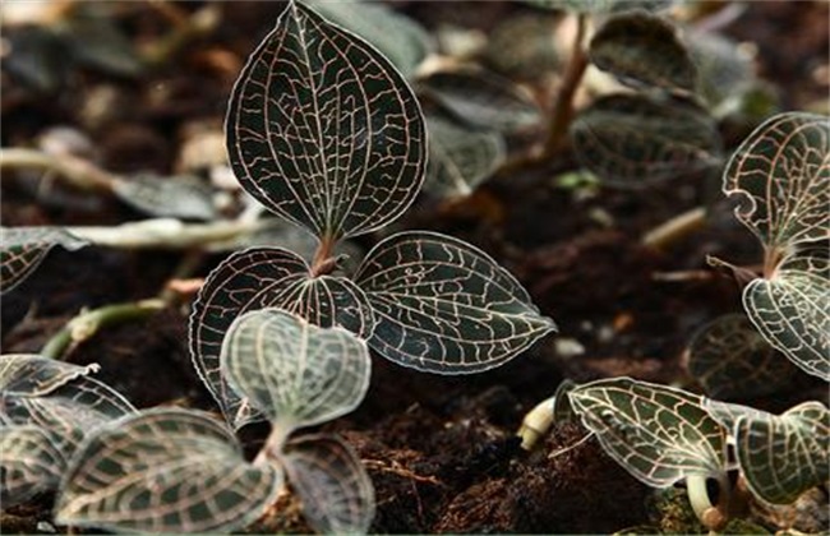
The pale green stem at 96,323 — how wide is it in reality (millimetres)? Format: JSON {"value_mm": 4}
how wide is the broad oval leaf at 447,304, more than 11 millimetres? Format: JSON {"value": true}
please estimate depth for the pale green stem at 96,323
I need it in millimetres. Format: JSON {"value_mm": 420}
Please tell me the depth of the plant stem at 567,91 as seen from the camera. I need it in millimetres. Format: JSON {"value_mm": 474}
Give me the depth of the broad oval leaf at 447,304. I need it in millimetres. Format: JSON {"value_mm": 369}
